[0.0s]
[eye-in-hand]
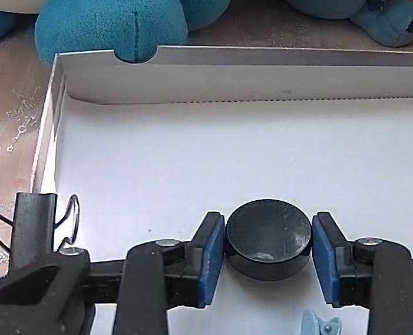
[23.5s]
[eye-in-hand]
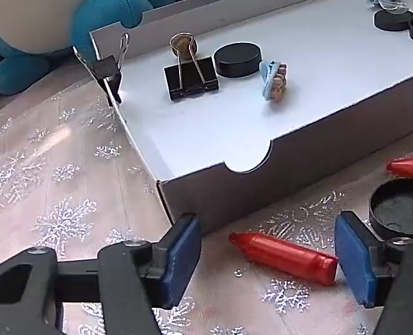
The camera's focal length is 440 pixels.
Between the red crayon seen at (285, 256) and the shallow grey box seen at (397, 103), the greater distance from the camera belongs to the shallow grey box.
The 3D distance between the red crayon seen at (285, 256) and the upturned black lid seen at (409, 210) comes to 5.6 cm.
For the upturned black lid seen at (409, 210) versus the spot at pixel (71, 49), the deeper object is the spot at pixel (71, 49).
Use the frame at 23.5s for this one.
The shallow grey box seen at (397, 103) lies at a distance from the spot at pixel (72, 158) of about 18.7 cm.
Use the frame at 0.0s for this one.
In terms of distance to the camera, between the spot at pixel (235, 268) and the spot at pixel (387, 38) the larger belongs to the spot at pixel (387, 38).
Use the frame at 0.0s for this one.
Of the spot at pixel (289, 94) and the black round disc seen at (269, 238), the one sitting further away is the spot at pixel (289, 94).
